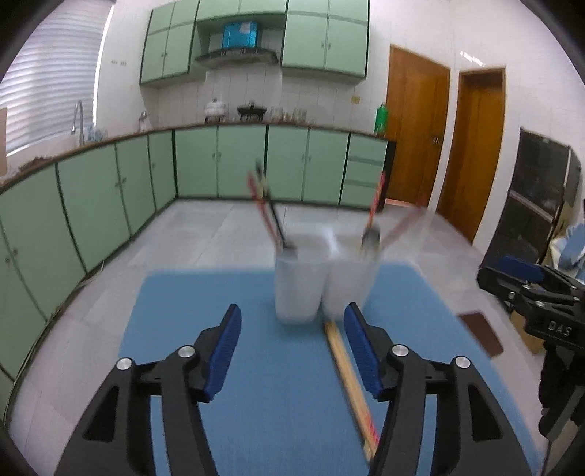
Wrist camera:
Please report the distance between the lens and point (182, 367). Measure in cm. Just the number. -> 6.3
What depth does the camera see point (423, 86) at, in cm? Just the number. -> 177.7
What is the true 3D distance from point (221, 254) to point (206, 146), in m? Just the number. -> 1.145
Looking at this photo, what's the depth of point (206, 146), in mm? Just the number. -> 1817
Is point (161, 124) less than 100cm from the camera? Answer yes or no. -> No.
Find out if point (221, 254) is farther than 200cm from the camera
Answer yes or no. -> No.
